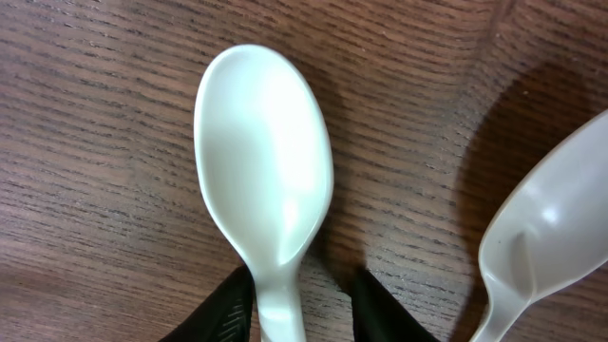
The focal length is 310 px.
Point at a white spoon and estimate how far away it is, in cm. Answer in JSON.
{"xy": [262, 150], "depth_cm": 7.6}
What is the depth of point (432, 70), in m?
0.07
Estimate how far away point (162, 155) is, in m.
0.08
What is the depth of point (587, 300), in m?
0.10
